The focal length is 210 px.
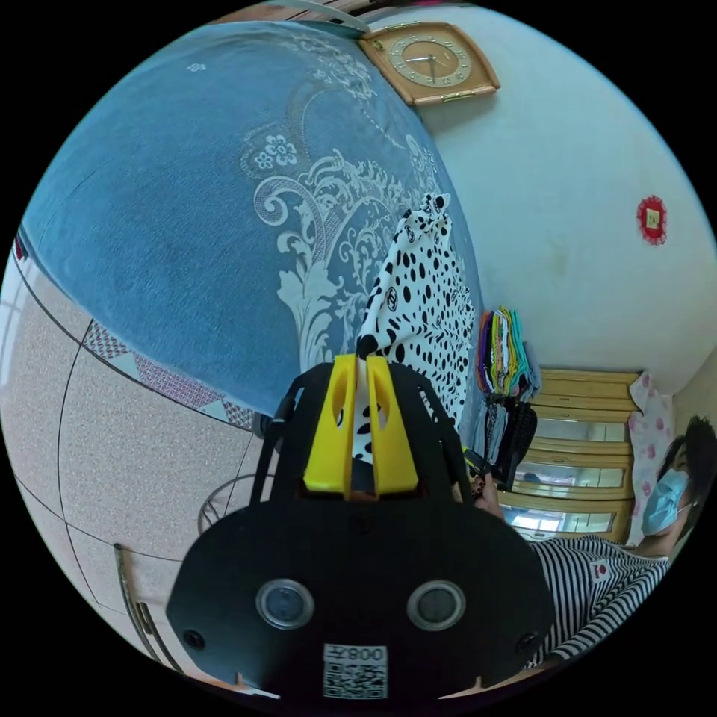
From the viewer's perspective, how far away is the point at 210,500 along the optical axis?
58.9 centimetres

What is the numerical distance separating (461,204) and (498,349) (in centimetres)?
81.4

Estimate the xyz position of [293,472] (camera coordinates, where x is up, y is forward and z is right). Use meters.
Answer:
(-0.036, 0.063, -0.023)

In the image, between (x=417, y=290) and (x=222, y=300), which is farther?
(x=417, y=290)

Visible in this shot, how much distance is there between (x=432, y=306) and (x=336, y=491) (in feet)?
1.683

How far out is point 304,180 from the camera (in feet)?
0.581

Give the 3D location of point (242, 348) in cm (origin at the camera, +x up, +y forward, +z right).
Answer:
(1.3, 15.2, -9.5)

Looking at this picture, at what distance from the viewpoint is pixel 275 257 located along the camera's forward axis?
0.544 ft

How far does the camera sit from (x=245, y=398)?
0.582 ft

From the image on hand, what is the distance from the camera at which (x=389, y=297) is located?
0.327 metres

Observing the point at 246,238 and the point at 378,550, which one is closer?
the point at 378,550

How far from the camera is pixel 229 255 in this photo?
0.132 metres

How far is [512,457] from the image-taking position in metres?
1.045

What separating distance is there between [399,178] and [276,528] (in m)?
0.561

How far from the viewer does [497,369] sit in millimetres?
1039

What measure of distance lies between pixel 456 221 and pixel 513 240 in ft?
1.467

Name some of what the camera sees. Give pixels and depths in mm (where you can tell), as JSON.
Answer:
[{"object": "clock", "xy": [429, 60]}, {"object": "polka dot vest", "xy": [422, 306], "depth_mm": 442}, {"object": "striped shirt", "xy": [597, 582]}, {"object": "blue patterned bedspread", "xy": [187, 202]}]

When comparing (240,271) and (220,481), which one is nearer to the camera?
(240,271)
